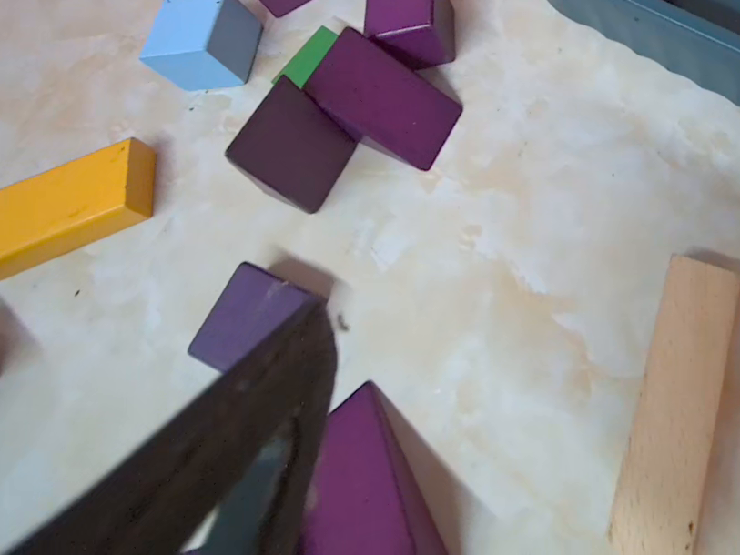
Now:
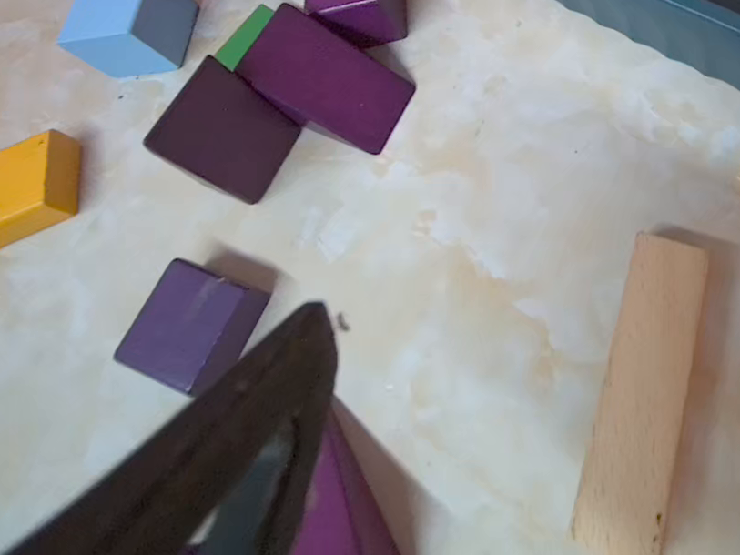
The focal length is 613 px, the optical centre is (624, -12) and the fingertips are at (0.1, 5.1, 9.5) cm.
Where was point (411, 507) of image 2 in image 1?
[457, 506]
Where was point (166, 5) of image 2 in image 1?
[235, 24]
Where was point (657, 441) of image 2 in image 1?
[689, 453]
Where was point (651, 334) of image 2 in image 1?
[684, 351]
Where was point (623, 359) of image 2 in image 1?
[658, 373]
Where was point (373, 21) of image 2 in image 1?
[425, 44]
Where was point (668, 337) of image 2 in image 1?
[701, 354]
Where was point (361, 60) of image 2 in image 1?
[414, 81]
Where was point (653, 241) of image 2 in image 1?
[687, 263]
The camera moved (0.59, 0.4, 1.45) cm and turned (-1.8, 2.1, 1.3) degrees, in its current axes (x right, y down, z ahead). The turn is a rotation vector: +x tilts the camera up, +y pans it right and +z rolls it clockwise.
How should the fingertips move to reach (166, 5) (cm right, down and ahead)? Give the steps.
In image 1: (235, 24)
Lens distortion: small
Without the rotation = (235, 24) rotated by (1.8, -2.1, -1.3) degrees = (204, 15)
Parallax in x = 204 - 166 = 38 px
Pixels from centre = 204 - 624 = -420 px
Depth = (focal length × move right - pixels from centre × move ahead) / parallax = (613 × 0.59 - (-420) × 1.45) / 38 = (361.67 - (-609)) / 38 = 970.67 / 38 = 25.5 cm
Right of the camera = (x - centre x) × depth / focal length = (166 - 624) × 25.5 / 613 = -19.1 cm
Down from the camera = (y - centre y) × depth / focal length = (5 - (-12)) × 25.5 / 613 = 0.7 cm
Offset = (right, down, depth) - fingertips = (-19.1, 0.7, 25.5) - (0.1, 5.1, 9.5) = (-19.2, -4.4, 16.0) cm
If I closed now, would that point be between the fingertips? no
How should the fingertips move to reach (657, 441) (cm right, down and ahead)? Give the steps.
In image 1: (689, 453)
Lens distortion: small, but non-square pixels can throw off triangulation
Depth ≈ 17.0 cm
Right of the camera ≈ 0.9 cm
Down from the camera ≈ 11.8 cm
Offset = (right, down, depth) - fingertips = (0.9, 11.8, 17.0) - (0.1, 5.1, 9.5) = (0.8, 6.7, 7.5) cm
If I closed now, would that point be between the fingertips? no
